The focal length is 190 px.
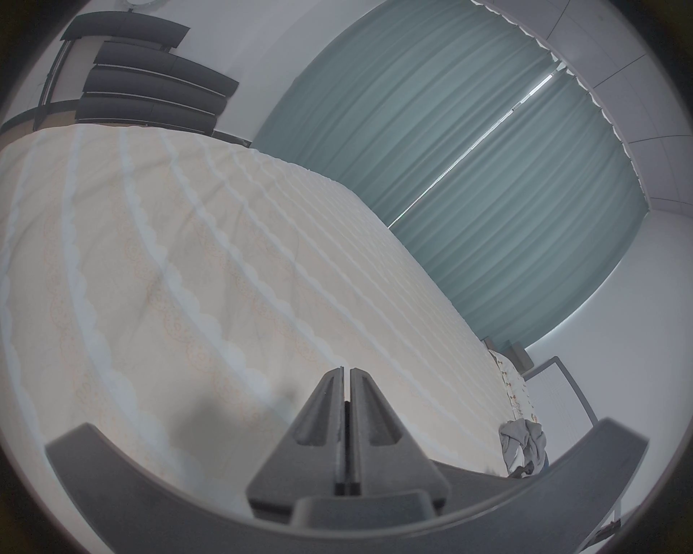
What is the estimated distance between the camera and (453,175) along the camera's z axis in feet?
3.951

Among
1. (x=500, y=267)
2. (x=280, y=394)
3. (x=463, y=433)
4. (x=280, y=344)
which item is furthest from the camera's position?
(x=500, y=267)

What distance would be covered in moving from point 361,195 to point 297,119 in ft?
3.597

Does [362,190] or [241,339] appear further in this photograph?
[362,190]

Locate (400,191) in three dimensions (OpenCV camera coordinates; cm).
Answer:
(44.0, -70.1, 140.5)

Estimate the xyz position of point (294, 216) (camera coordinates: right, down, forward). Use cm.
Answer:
(-9.9, -11.9, 34.7)

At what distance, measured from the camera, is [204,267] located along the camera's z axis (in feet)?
0.496

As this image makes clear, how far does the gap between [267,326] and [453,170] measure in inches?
63.83

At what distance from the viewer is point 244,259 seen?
7.70 inches

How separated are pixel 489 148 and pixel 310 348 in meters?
1.758

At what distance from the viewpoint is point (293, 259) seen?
0.853ft

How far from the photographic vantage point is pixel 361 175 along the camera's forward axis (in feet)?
4.891

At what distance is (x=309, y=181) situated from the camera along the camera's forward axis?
1.908 ft

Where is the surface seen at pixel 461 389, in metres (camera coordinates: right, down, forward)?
(0.284, 0.277, 0.372)

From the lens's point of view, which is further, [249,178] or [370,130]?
[370,130]

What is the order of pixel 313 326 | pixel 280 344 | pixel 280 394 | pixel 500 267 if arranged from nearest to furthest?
pixel 280 394, pixel 280 344, pixel 313 326, pixel 500 267

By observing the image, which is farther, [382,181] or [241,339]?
[382,181]

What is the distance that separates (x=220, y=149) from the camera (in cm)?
29.3

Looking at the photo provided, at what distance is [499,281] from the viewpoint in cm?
128.3

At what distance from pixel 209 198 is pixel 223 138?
2.098 metres

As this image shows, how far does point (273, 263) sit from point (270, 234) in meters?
0.059

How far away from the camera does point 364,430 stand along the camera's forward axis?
5.1 cm

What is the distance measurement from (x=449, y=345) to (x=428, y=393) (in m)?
0.298
